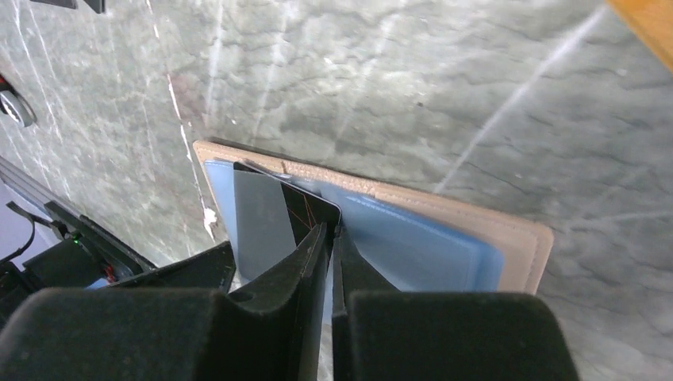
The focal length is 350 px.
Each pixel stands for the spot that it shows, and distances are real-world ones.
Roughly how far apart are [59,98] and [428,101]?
0.965ft

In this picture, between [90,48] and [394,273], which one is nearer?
[394,273]

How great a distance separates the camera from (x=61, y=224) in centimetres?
43.7

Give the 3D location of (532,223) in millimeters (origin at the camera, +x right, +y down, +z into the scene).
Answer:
(58, 11, 104)

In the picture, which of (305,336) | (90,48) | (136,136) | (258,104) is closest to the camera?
(305,336)

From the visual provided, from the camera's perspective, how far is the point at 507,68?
0.286 ft

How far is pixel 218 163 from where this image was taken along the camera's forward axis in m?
0.176

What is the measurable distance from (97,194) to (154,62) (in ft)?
0.762

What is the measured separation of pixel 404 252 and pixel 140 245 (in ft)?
1.006

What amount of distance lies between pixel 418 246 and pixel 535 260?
0.040 meters

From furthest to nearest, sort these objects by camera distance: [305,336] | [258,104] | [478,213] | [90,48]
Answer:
[90,48], [258,104], [478,213], [305,336]

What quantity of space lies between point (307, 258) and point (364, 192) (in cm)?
4.2

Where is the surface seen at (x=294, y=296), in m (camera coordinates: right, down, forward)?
(-0.010, 0.023, 0.074)

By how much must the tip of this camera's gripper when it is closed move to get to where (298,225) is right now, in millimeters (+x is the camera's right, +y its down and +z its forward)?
(-16, -1, 14)

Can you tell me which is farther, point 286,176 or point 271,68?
point 286,176

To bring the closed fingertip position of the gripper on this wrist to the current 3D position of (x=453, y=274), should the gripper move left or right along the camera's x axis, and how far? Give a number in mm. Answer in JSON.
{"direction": "right", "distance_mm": 47}

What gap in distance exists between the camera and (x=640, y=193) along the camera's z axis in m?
0.085

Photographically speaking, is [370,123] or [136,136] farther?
[136,136]

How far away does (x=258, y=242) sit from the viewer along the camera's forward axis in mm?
189

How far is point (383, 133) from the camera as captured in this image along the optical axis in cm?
11.7

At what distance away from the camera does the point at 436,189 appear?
11.7cm

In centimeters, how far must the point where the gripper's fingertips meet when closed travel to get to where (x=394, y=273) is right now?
3.3

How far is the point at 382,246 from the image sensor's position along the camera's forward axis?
0.143 m

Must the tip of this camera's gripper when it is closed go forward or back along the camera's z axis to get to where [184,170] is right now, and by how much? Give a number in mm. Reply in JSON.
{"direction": "forward", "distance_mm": 60}

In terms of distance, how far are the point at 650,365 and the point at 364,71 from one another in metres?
0.129

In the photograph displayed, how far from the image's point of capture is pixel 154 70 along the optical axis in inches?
6.80

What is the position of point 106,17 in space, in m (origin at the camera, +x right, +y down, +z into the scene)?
(-0.119, -0.087, 0.172)
